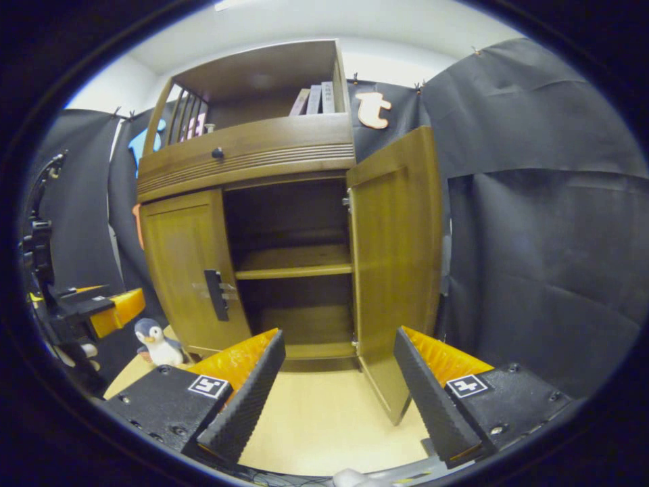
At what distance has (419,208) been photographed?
16.8 centimetres

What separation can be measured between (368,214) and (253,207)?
2.020 ft

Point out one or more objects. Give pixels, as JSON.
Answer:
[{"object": "toy penguin", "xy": [155, 341]}]

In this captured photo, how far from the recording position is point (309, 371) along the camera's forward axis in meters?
0.562

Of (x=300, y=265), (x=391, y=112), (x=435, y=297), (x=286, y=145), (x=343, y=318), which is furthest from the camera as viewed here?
(x=391, y=112)

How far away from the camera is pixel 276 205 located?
826 millimetres

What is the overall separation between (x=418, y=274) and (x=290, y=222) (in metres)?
0.706

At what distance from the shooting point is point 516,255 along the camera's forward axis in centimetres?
55.7

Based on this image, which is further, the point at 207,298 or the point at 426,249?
the point at 207,298

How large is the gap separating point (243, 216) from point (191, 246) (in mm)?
394

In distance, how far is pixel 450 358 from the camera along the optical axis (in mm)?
87

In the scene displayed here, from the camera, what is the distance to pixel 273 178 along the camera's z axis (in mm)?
420

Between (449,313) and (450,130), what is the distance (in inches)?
44.44

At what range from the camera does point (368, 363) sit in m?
0.428

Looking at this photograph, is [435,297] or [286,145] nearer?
[435,297]

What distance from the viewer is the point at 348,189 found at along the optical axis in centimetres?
41.9

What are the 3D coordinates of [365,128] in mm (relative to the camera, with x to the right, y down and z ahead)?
(196, -663, 933)

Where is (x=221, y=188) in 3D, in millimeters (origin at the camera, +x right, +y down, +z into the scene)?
(-230, -139, 426)
